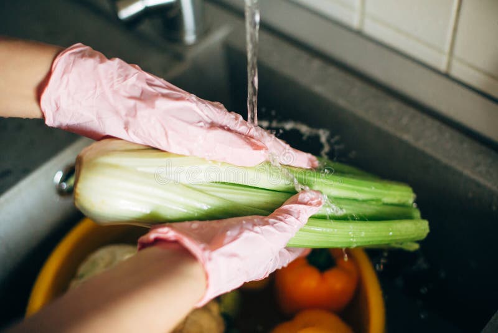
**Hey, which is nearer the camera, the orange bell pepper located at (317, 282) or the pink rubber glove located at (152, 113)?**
pink rubber glove

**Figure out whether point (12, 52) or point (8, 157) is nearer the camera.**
point (12, 52)

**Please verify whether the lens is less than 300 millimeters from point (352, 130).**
No

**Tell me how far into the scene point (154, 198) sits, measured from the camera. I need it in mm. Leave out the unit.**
576

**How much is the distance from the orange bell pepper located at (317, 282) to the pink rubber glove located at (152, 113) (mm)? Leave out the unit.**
231

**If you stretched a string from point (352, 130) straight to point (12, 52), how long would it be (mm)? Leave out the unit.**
337

